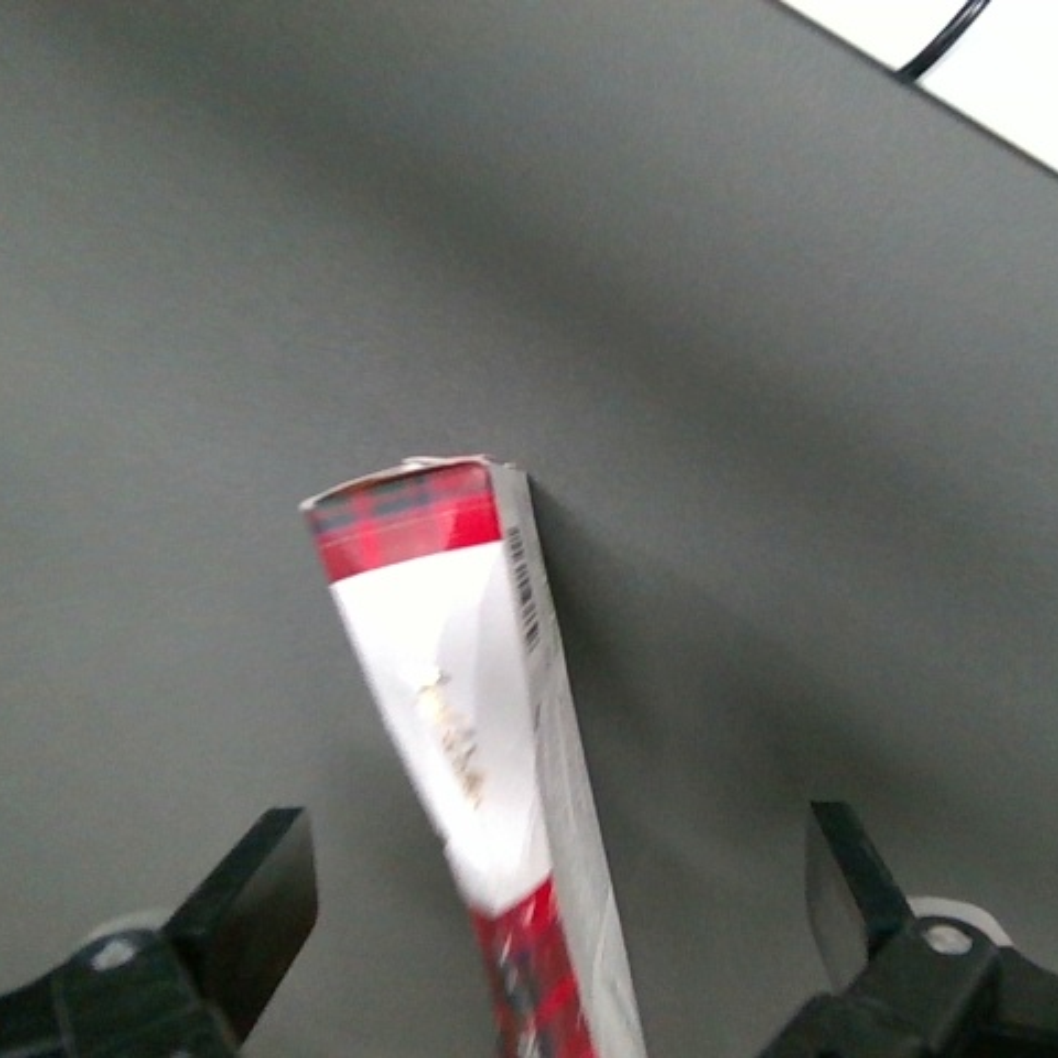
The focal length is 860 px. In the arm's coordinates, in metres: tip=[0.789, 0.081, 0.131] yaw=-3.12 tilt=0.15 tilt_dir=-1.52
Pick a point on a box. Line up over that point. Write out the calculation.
Box: at (483, 730)
Where the gripper would land: (563, 766)
Error right in the image ≈ -0.014 m
Error up in the image ≈ 0.014 m
Image right, in the arm's axes = (cos(yaw), sin(yaw)) = (cos(-3.12), sin(-3.12)) = (-1.000, -0.022)
Image up, in the arm's axes = (-sin(yaw), cos(yaw)) = (0.022, -1.000)
Move = error right · image right + error up · image up = -0.014 · (-1.000, -0.022) + 0.014 · (0.022, -1.000) = (0.014, -0.014) m
New position = tip + move = (0.789, 0.081) + (0.014, -0.014) = (0.803, 0.067) m
Length of the move = √(0.014² + (-0.014)²) = 0.01980 m
Lined up already (within 0.02 m)? 0.01980 < 0.02, so yes
